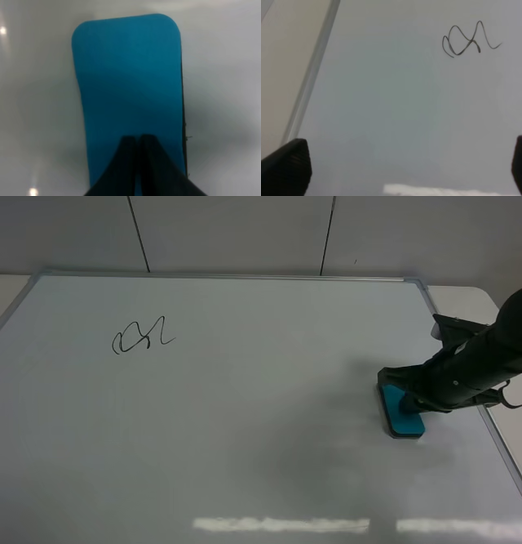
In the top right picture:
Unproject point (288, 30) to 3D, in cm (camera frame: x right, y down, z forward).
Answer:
(-18.4, -12.0, 43.6)

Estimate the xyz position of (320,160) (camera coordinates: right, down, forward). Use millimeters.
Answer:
(-95, 79, 321)

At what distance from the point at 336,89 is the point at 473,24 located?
268mm

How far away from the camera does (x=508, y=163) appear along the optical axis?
31.9cm

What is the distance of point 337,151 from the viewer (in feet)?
1.072

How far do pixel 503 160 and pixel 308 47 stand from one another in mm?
342

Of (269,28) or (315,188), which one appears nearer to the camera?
(315,188)

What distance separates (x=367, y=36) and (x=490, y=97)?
223 millimetres

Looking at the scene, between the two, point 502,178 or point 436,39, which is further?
point 436,39

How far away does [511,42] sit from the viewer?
42.4 centimetres

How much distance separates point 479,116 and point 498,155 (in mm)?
58

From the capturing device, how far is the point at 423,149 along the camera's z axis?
1.075ft

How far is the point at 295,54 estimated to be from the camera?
410 mm

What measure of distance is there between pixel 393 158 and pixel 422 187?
0.050m

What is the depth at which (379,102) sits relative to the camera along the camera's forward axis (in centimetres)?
36.3

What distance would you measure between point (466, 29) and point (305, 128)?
0.312 m

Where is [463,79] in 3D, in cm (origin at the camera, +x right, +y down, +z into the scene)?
(10.7, -3.2, 38.4)

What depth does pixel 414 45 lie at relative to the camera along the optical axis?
1.370 ft

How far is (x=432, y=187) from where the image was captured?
0.303 m

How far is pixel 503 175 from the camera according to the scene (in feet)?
1.023
